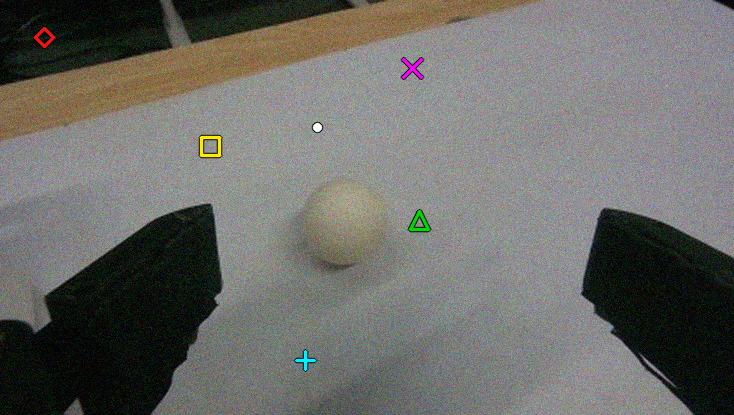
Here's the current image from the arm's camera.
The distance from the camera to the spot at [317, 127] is 9.6 inches.
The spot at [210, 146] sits 9.0 inches from the camera.
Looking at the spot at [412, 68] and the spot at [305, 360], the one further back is the spot at [412, 68].
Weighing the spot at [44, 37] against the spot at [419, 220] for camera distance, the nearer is the spot at [419, 220].
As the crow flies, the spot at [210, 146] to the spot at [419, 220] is 5.3 inches.
